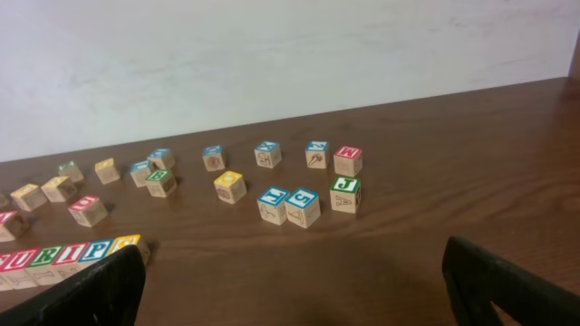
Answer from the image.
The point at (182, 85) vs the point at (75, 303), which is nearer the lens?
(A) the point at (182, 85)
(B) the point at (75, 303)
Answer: B
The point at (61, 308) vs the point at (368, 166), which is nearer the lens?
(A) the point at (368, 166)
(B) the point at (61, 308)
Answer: B
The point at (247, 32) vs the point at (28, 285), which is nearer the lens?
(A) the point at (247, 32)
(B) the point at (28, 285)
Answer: B
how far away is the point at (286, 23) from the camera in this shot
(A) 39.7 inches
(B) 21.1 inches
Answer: B
